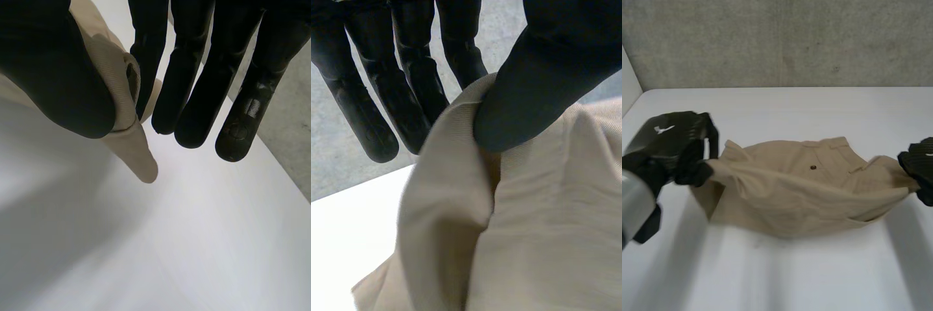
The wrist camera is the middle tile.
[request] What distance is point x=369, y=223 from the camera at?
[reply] 0.510 metres or so.
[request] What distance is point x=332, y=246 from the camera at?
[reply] 0.457 metres or so.
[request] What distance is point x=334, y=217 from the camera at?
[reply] 0.568 metres or so.
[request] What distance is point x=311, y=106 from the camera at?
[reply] 0.642 metres or so.
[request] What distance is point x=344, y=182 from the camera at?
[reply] 0.721 metres or so.
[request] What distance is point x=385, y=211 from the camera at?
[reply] 0.544 metres or so.
